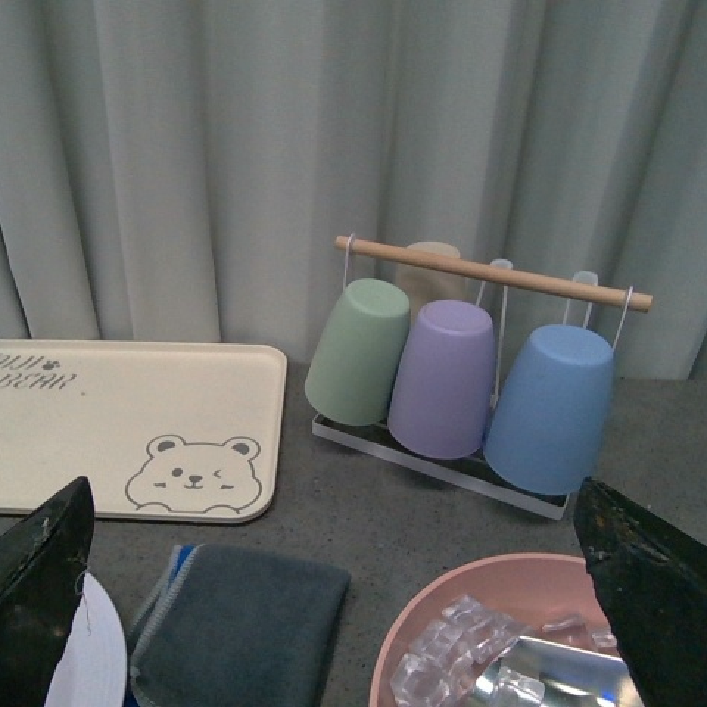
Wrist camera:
Determine the lateral and vertical displacement of the end effector required to align it with the pink bowl at 508,576 in the tool frame. Give it in inches. A rough figure will do.
Right 5 inches / down 7 inches
For the plate at 105,654, what's the left/right correction for the gripper? Give it in inches. A rough figure will do.
Left 4 inches
Up-down offset from the TCP line to the plate at 105,654, per the wrist camera? Give it in inches. A rough figure will do.
Down 10 inches
Does the TCP fall short of the plate at 105,654 after 3 inches along its heading? (Y/N)
Y
Along the approach axis, how far is the pink bowl at 508,576 ahead of the jaws? Give it in inches. A rough figure will do.
5 inches
